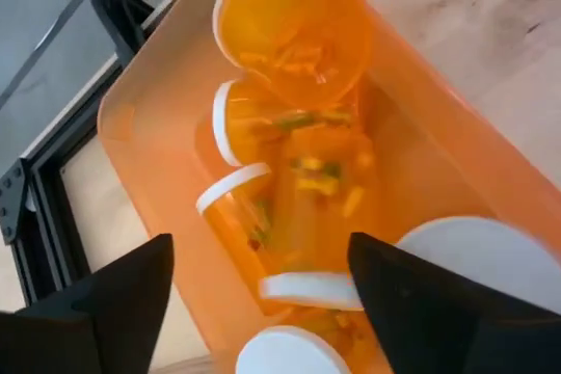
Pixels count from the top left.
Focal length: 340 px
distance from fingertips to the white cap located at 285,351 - 1.7 in
